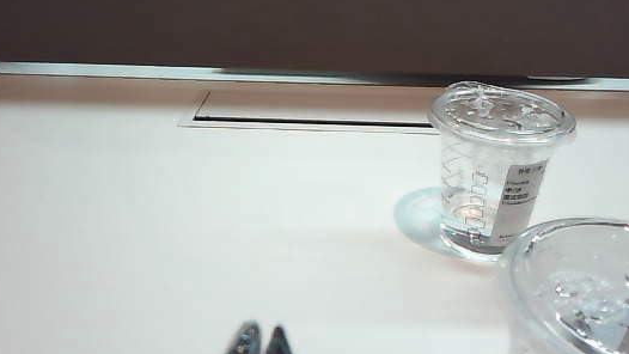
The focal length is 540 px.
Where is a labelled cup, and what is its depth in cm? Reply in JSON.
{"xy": [502, 134], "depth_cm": 35.5}
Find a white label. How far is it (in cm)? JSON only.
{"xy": [524, 178], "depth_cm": 36.7}
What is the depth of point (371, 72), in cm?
72.5
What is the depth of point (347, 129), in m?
0.619
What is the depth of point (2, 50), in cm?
73.3
